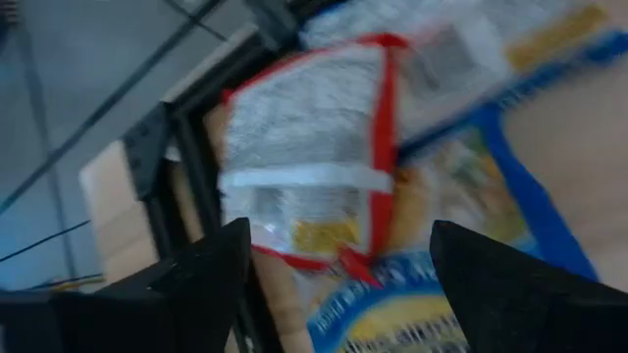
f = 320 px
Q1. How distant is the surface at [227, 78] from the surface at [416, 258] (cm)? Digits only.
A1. 17.0

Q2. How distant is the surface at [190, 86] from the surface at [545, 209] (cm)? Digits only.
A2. 22.9

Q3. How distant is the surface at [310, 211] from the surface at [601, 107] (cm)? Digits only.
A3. 13.6

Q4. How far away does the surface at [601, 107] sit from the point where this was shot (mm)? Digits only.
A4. 138

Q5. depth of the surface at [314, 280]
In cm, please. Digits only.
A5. 18.4

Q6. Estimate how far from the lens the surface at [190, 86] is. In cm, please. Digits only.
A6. 23.4

